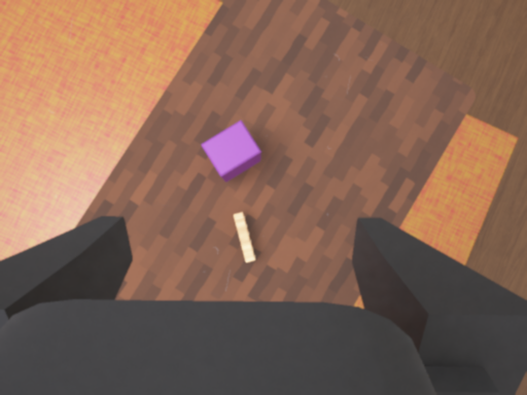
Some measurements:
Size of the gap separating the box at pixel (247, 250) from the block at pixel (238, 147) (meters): 0.04
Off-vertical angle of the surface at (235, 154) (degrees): 90
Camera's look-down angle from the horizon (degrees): 86
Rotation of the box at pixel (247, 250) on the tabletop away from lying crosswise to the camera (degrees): 75
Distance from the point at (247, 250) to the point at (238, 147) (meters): 0.11
